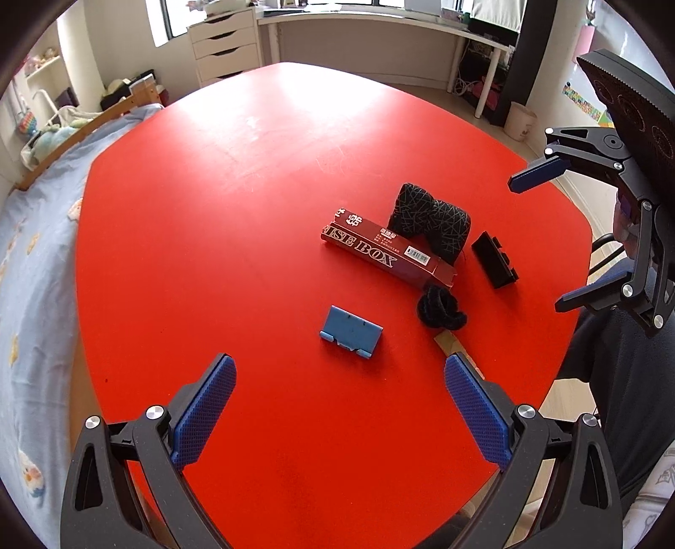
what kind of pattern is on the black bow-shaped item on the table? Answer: It has thin, light criss-crossing lines over the black.
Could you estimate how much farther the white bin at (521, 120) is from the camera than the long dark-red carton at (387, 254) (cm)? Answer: 91.1
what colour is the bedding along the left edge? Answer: The bedding is mostly light blue.
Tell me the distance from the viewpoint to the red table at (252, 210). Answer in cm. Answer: 20.1
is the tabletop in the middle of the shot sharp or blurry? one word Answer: Sharp
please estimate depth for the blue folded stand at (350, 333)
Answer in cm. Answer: 14.4
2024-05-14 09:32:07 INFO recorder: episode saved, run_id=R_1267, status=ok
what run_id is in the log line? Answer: The run_id is R_1267.
